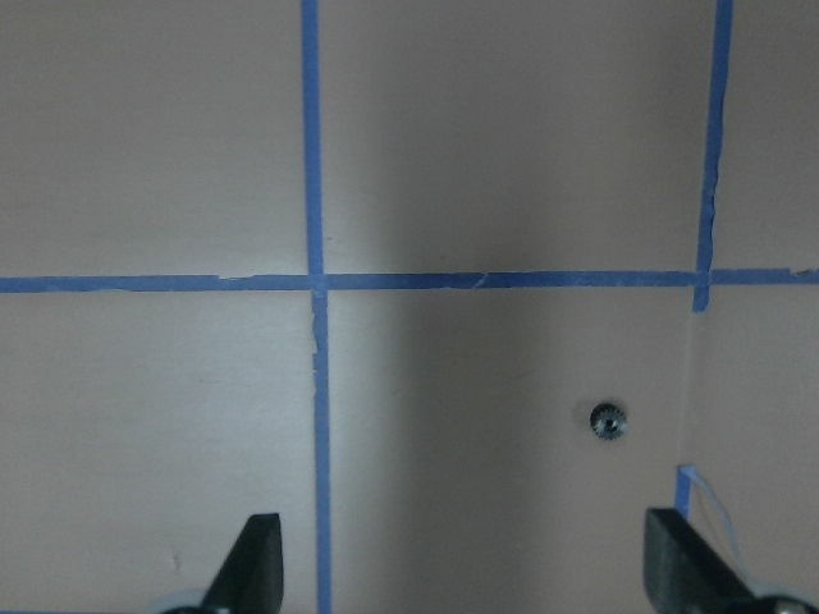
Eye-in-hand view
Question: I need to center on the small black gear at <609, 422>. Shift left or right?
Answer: Right

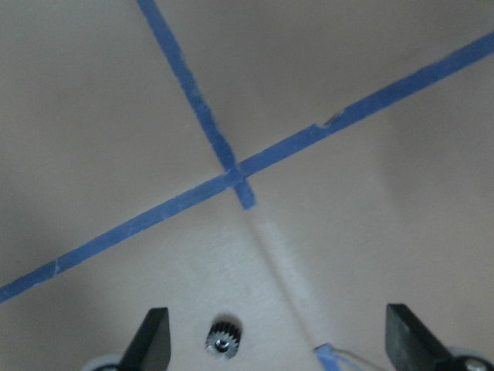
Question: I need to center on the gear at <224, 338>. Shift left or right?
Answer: Left

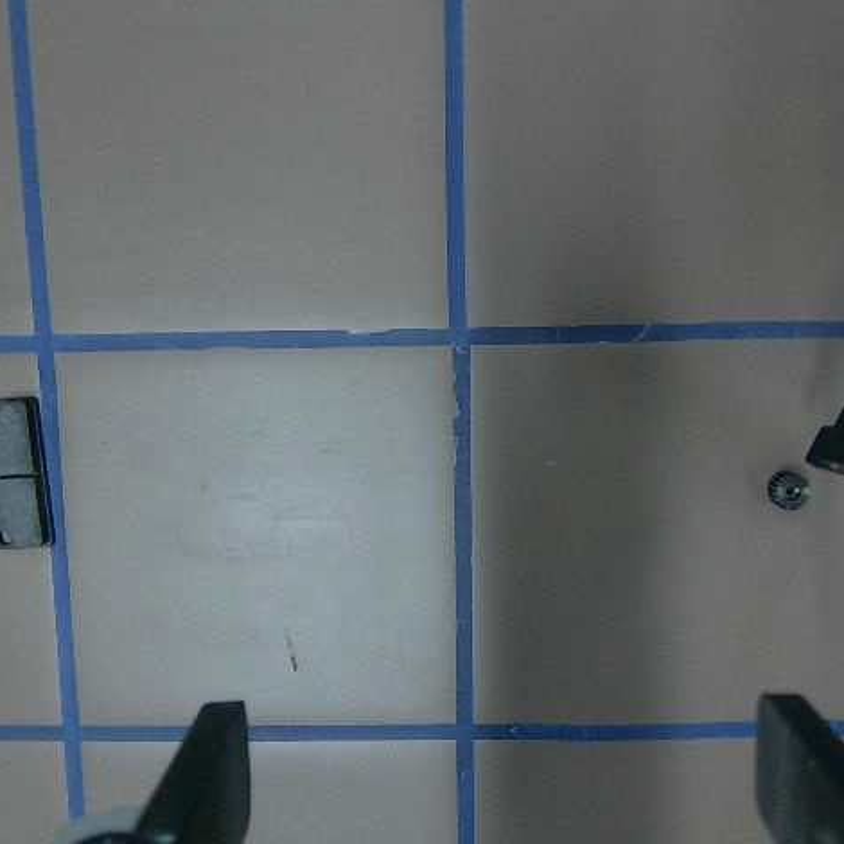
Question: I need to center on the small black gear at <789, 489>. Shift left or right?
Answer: Right

